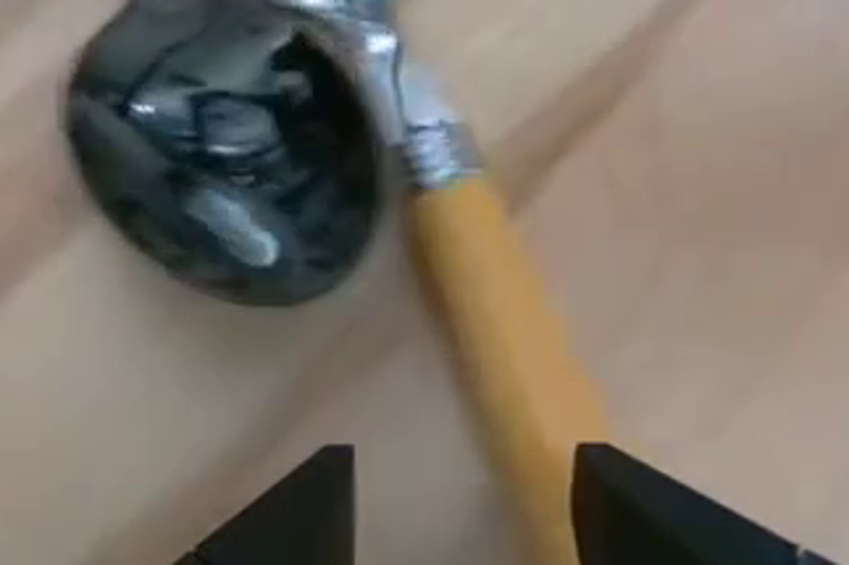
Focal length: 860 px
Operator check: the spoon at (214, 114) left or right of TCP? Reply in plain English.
For alignment with the spoon at (214, 114), the direction of travel is left.
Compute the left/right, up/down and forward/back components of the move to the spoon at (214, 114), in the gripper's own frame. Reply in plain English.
The TCP reaches the spoon at (214, 114) after a tool-frame translation of 3.2 cm left, 4.3 cm up and 1.6 cm forward.
